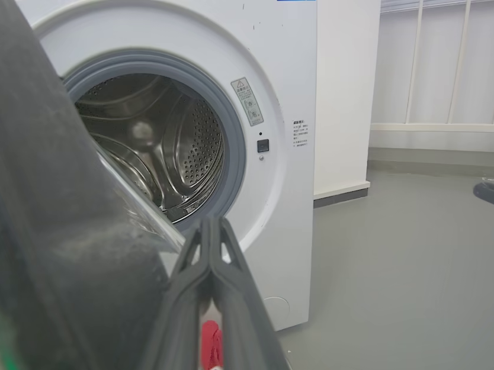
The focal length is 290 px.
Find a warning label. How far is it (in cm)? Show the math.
Pixel: (243, 90)
Endpoints: (238, 79), (258, 123)
Apparent size = √((258 - 238)² + (123 - 79)²) = 48 px
Physical size ≈ 7.9 cm
Distance from the camera = focal length × physical size / apparent size = 290 × 7.9 / 48 = 47.7 cm
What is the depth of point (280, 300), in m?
0.656
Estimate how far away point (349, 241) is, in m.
1.058
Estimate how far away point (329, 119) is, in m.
1.177
